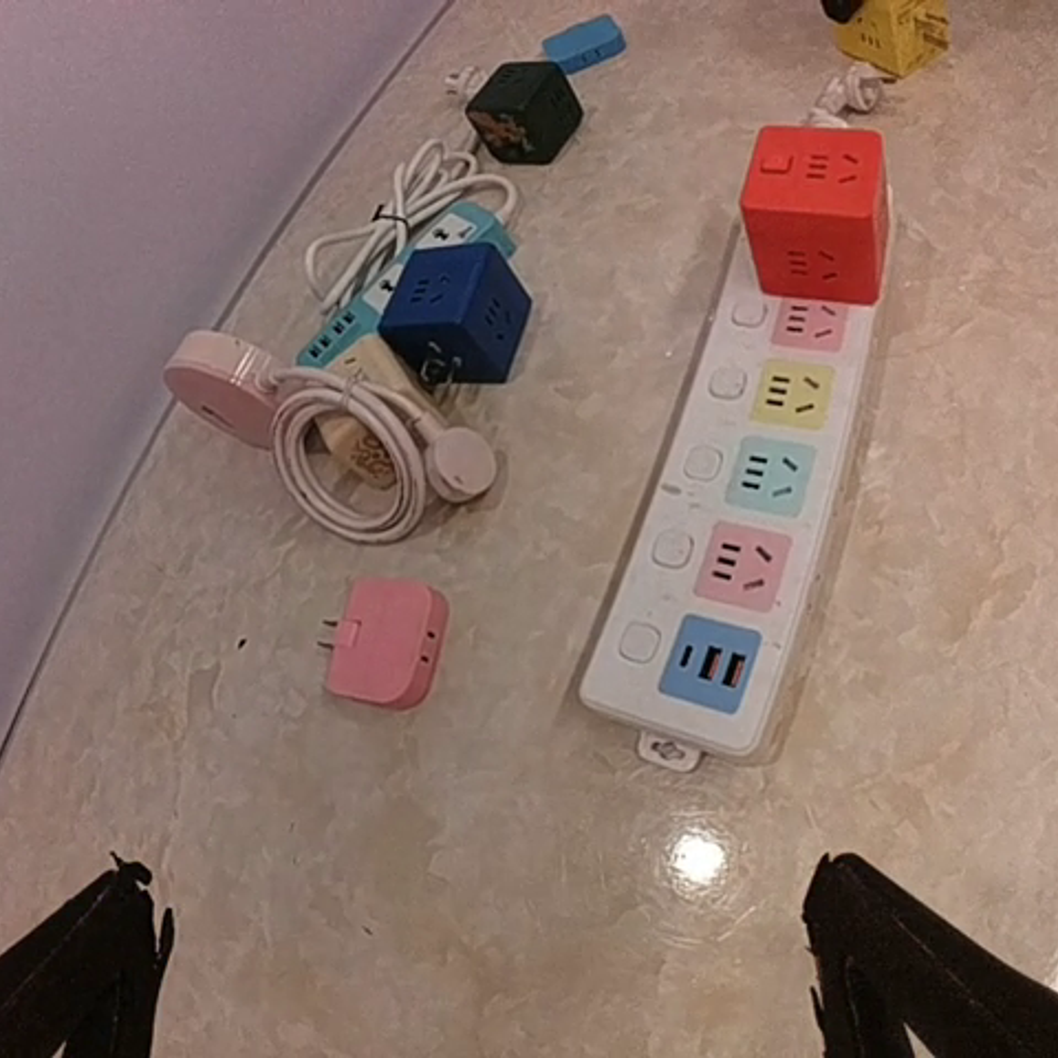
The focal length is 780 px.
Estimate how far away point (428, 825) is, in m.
0.35
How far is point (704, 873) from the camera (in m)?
0.28
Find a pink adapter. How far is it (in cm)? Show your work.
Location: (391, 629)
Opposite edges: (368, 701), (398, 579)
Size in the image = sqrt((398 - 368)**2 + (701 - 579)**2) = 126 px
True size ~ 6.4 cm
Distance from the camera = focal length * true size / size in the image = 780 * 6.4 / 126 = 39.6 cm
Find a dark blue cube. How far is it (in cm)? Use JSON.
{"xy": [455, 318], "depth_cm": 40.0}
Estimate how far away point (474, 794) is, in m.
0.35
